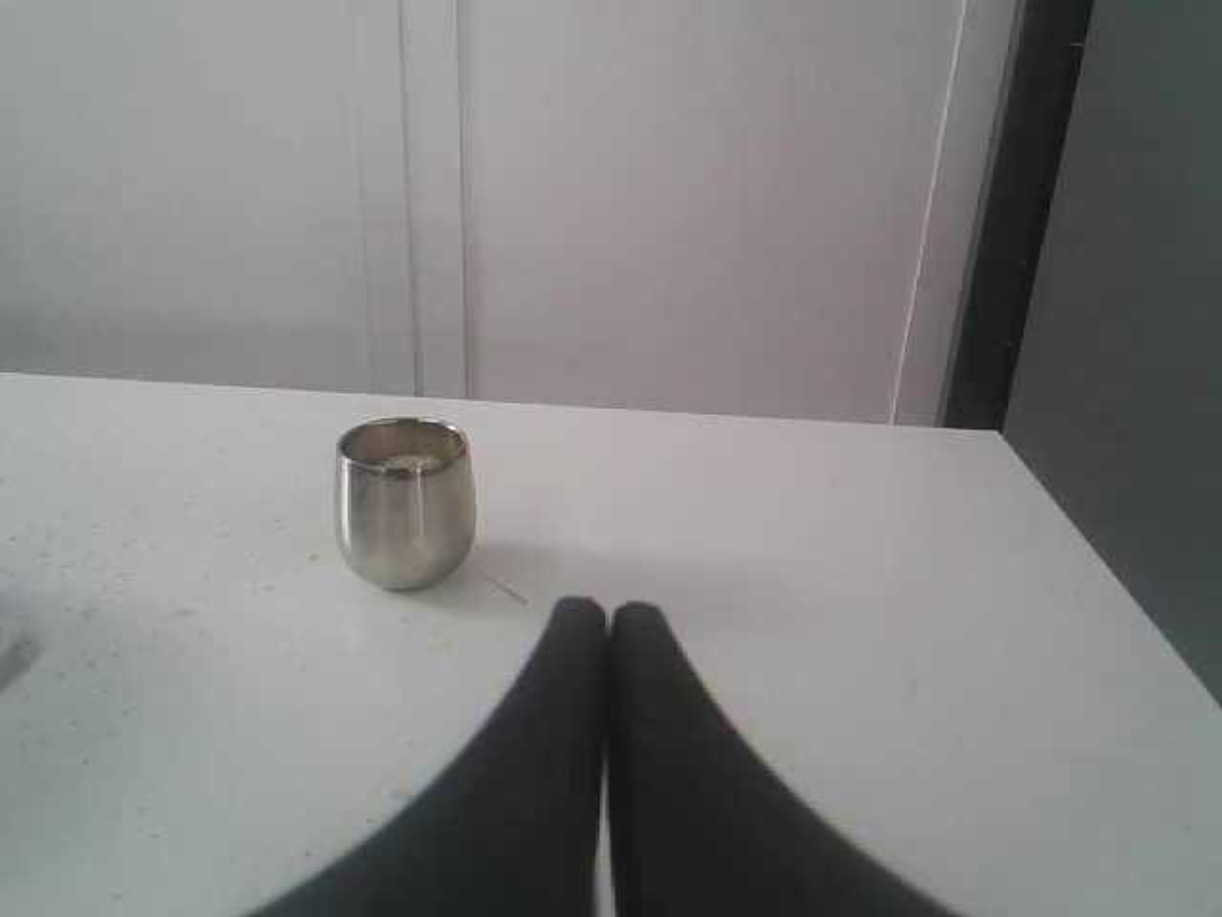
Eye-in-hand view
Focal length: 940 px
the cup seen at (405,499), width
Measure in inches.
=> 3 in
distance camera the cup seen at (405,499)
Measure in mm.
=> 493 mm
